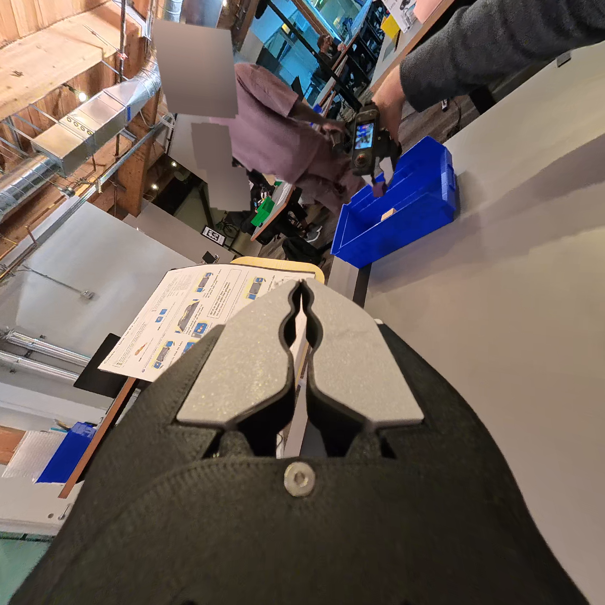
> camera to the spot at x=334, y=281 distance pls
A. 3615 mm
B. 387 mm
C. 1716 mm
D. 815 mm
D. 815 mm
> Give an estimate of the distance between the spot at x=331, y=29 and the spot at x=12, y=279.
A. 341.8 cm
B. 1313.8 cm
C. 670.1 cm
C. 670.1 cm
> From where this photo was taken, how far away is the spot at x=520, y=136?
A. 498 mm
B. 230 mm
A. 498 mm
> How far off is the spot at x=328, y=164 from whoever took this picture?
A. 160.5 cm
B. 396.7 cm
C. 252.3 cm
A. 160.5 cm
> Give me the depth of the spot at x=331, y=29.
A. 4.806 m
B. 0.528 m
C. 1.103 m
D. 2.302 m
A. 4.806 m
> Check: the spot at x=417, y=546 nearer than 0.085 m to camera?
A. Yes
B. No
A. Yes
